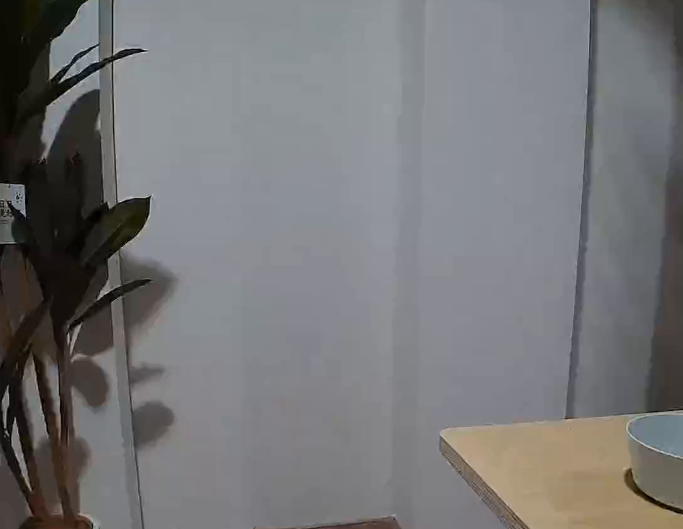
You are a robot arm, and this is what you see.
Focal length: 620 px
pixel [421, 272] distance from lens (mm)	1679
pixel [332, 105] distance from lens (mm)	1791
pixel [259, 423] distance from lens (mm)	1806
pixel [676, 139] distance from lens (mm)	2031
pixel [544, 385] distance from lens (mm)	1788
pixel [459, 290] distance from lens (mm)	1707
